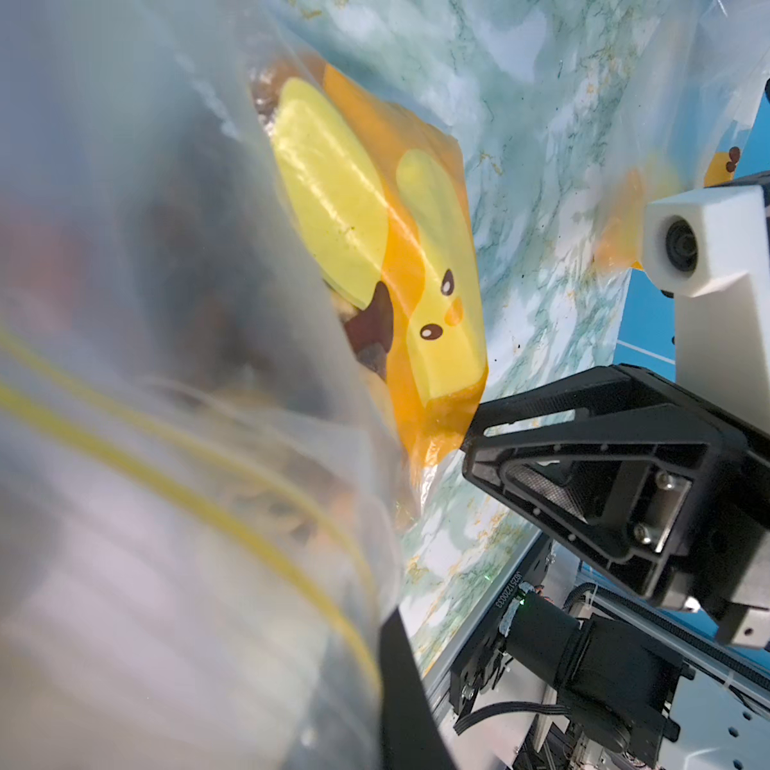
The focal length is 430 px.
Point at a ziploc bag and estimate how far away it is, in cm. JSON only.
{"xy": [370, 167], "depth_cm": 11.0}
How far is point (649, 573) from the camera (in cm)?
15.7
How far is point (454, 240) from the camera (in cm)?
14.1
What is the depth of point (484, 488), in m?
0.173
